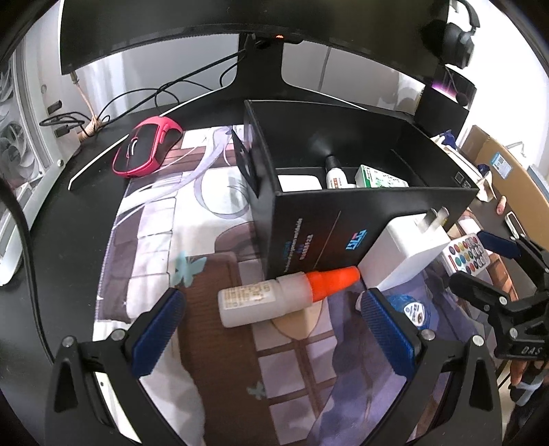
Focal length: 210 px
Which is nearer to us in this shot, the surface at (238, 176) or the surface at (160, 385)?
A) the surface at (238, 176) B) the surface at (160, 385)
B

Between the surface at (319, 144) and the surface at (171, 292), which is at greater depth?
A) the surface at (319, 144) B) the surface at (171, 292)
A

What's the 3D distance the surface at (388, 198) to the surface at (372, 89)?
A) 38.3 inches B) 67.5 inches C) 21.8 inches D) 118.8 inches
C

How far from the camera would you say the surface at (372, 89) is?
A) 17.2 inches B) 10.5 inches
A

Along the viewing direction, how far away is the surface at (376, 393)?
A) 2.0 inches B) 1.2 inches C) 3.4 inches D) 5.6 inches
C

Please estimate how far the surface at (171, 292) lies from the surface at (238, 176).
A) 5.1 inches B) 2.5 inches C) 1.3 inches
A

